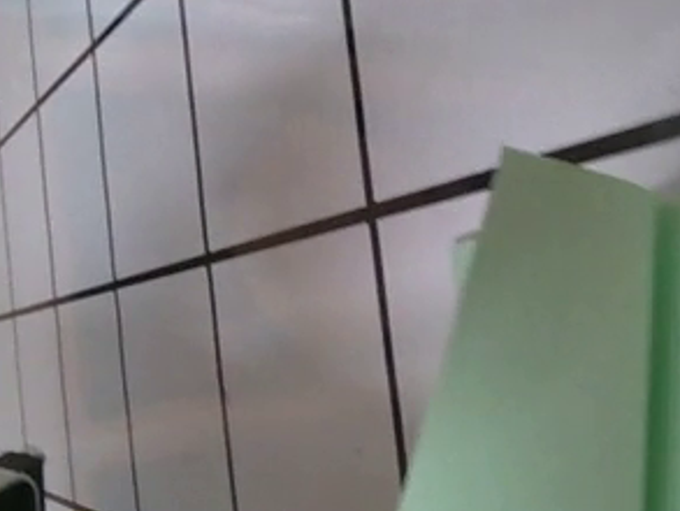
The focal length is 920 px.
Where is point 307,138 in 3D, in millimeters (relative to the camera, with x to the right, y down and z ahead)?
(-8, -30, 238)

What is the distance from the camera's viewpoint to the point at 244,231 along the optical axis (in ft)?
0.900

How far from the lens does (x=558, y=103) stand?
15.8 centimetres

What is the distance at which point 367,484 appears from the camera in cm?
22.4

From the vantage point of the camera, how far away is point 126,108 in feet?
1.173

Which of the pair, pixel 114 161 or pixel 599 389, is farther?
pixel 114 161

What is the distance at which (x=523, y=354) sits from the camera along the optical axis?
0.132 m

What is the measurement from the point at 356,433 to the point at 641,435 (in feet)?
0.334

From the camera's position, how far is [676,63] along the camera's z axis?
13.6cm

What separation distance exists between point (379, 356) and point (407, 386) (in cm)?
1.3

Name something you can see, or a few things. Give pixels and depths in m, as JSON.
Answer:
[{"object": "folded strip", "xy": [616, 447], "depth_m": 0.135}]

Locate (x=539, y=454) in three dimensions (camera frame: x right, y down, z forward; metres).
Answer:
(0.029, 0.029, 0.133)

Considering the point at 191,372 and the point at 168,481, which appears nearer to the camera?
the point at 191,372

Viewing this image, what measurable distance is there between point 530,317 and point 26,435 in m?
0.474

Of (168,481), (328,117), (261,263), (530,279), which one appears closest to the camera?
(530,279)

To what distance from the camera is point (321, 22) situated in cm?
22.7

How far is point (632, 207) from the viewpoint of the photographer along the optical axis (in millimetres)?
133

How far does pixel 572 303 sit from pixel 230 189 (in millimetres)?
164
